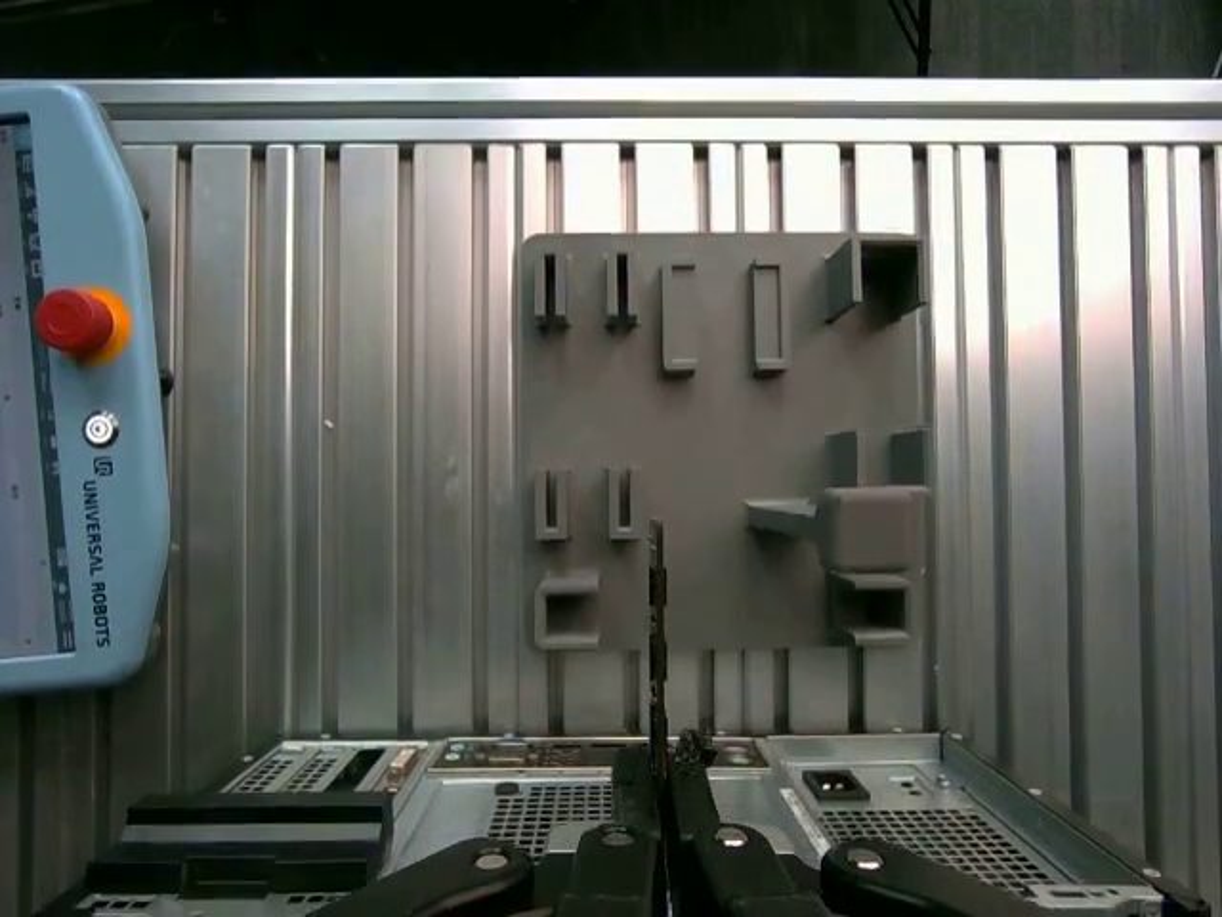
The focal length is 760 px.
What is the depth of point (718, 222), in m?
0.40
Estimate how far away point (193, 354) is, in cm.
39.6
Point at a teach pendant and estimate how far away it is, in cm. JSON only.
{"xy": [67, 383], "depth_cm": 35.6}
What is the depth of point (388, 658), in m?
0.39
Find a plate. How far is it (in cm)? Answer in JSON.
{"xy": [726, 440], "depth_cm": 39.3}
